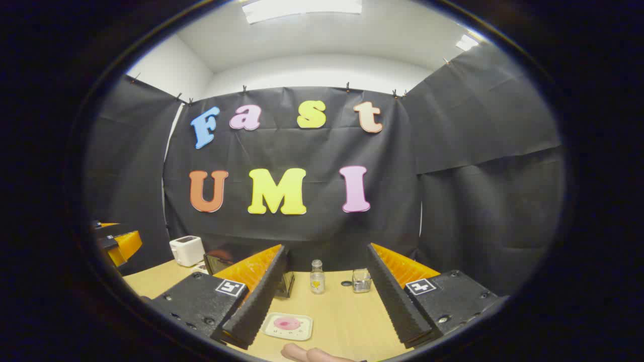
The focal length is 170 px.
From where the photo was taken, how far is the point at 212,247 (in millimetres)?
784

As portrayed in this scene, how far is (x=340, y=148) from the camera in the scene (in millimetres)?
970

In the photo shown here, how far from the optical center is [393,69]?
1270mm

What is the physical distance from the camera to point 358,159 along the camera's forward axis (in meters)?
0.966

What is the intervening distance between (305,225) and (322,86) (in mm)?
1218

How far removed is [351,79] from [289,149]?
38.16 inches

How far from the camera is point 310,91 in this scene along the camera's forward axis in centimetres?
105.2

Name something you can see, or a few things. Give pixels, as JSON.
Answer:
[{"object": "food plate", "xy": [288, 326]}]

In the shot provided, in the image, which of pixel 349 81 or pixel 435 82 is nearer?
pixel 435 82

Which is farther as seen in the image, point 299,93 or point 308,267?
point 299,93

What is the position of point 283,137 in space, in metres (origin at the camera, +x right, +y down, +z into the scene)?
(-0.257, -0.343, 0.971)

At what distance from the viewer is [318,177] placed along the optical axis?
0.936m

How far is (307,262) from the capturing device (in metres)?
0.845

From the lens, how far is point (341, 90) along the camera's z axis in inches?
42.37

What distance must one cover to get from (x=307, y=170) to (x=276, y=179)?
0.190 metres

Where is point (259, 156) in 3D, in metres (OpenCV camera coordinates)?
(-0.393, -0.195, 0.935)

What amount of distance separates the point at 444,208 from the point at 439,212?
0.048 metres
